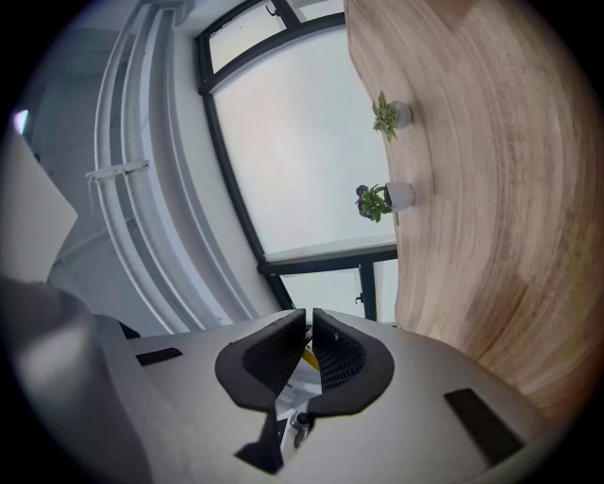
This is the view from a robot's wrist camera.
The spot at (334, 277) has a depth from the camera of 45.3 in.
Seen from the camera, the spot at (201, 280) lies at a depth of 36.6 in.
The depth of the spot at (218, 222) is 35.8 in.
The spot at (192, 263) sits 34.7 in from the camera.
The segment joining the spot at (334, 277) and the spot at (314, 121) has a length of 45.0 in.
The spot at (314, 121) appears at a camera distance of 29.3 in.
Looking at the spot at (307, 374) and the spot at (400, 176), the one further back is the spot at (307, 374).
